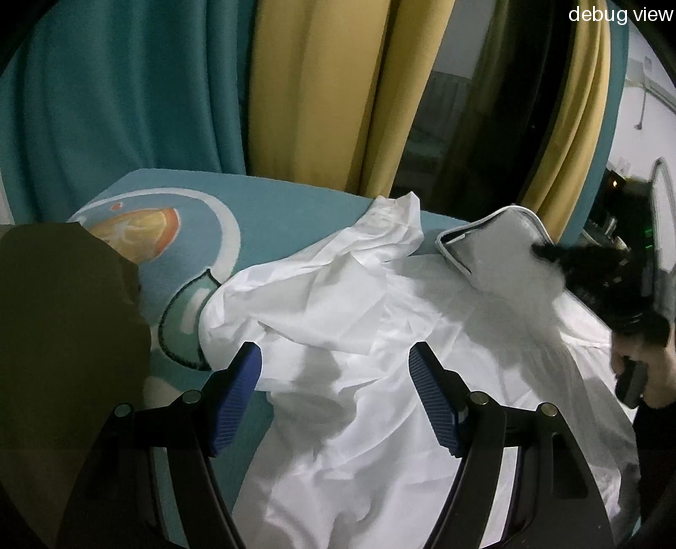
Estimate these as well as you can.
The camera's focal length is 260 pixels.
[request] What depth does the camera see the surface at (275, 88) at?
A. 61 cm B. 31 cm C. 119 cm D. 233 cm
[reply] B
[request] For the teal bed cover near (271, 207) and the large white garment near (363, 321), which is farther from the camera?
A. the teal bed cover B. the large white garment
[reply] A
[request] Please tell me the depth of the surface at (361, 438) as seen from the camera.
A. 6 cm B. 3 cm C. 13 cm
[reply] C
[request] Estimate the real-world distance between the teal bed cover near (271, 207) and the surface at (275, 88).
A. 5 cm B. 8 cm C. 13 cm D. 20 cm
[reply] D
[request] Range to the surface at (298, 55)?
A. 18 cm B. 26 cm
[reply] B
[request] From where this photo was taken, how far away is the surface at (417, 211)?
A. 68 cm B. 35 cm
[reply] B
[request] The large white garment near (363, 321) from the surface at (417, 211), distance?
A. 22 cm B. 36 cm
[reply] A
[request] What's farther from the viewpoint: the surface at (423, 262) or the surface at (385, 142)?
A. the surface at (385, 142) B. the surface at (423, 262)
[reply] A
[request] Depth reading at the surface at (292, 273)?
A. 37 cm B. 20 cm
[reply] B
